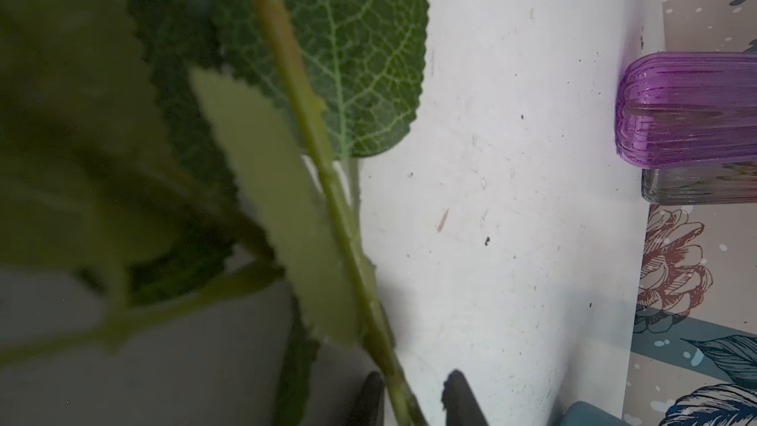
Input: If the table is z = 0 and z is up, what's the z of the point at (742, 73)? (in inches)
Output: 3.4
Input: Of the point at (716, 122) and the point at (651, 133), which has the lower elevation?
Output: point at (651, 133)
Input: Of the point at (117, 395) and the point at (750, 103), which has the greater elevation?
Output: point at (750, 103)
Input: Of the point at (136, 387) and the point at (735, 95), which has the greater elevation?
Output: point at (735, 95)
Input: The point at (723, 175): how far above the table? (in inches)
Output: 3.7
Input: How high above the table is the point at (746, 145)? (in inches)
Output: 3.7
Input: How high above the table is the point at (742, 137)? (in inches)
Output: 3.6
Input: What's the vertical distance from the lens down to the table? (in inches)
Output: 2.6
